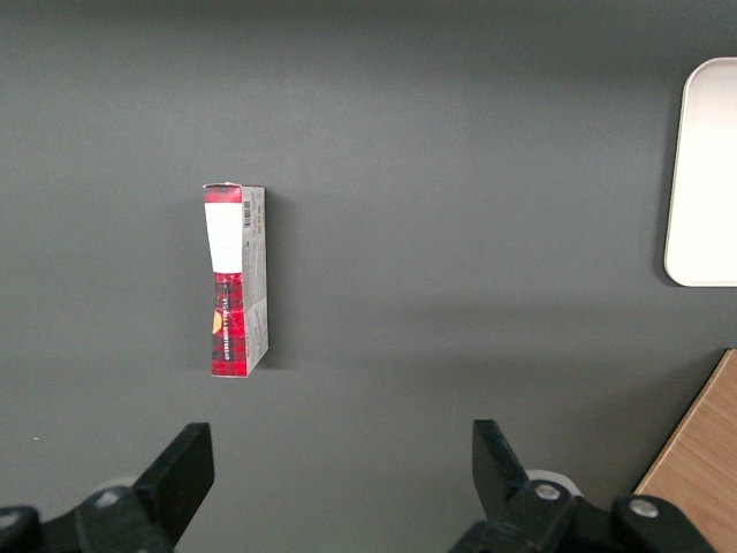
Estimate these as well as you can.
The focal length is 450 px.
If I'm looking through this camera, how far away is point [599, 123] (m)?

Seen from the camera, point [599, 123] lies at a depth of 0.510 m.

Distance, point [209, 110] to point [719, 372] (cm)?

Going straight from point [209, 110] to point [719, 372] covers 68.9 cm.

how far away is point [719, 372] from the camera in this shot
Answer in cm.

In this image, the depth of point [719, 372] is roughly 55.0 cm.

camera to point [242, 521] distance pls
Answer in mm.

From where the picture was taken, point [242, 521] is about 609 mm away.

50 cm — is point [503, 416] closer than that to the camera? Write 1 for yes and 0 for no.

0

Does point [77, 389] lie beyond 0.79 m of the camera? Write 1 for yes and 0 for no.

0

